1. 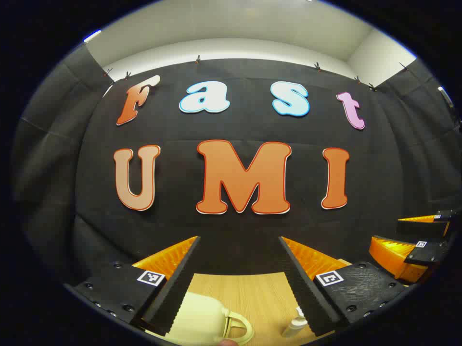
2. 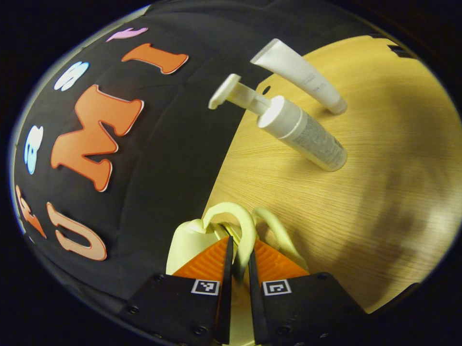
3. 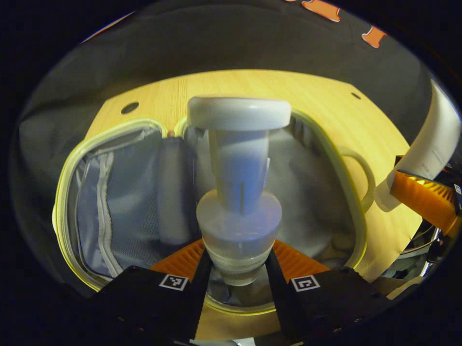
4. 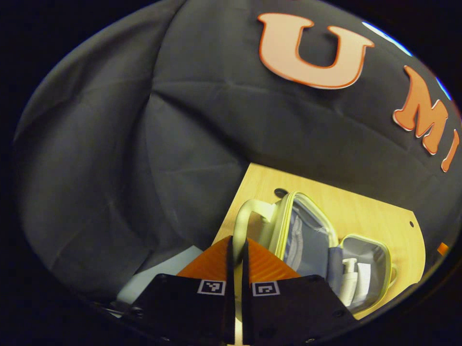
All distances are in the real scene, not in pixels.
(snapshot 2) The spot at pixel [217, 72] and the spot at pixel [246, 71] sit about 0.148 m from each other.
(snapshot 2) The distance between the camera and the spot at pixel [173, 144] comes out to 0.533 m.
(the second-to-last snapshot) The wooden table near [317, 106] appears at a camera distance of 0.340 m.
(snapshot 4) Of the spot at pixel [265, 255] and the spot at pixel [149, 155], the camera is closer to the spot at pixel [265, 255].
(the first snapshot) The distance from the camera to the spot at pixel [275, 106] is 0.494 m.
